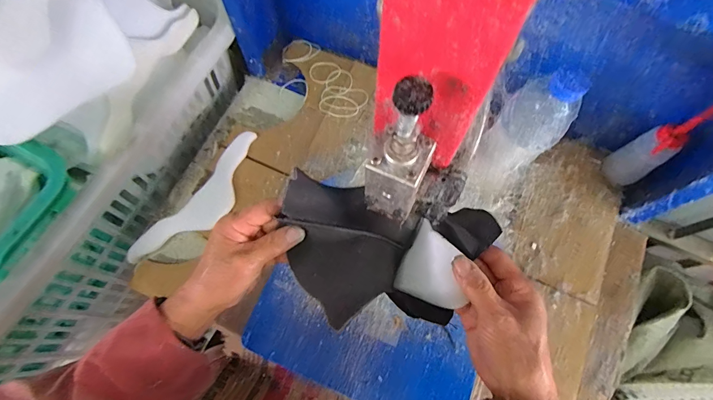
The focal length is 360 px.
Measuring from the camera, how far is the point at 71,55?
0.44 metres

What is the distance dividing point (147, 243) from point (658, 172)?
0.75 m

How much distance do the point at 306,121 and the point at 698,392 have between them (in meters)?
0.80

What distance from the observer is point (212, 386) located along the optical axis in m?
0.50

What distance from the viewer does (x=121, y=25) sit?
1.542 feet

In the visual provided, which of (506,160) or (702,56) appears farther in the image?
(506,160)

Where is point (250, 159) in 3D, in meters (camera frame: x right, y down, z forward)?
(-0.167, -0.065, 0.570)

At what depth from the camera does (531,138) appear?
47.5cm

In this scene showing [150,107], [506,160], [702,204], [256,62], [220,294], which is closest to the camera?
[220,294]

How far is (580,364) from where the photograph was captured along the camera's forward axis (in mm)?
468

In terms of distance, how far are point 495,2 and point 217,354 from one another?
61.3 centimetres

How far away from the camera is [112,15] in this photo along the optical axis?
45.2 centimetres

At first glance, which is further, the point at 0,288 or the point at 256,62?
the point at 256,62

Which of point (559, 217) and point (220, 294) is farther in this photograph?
point (559, 217)

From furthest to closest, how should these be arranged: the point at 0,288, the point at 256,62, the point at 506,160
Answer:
the point at 256,62, the point at 506,160, the point at 0,288

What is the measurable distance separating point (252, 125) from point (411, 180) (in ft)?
1.50

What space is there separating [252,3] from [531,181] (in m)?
0.52

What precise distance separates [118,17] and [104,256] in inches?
13.13

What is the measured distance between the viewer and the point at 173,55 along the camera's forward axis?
51.7 centimetres

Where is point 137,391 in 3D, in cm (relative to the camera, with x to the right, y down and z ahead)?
(-20.1, 17.6, 33.0)

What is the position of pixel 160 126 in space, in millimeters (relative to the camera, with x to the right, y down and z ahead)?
(-278, -104, 511)

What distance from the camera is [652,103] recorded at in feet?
1.56

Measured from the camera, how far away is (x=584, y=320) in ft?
1.59
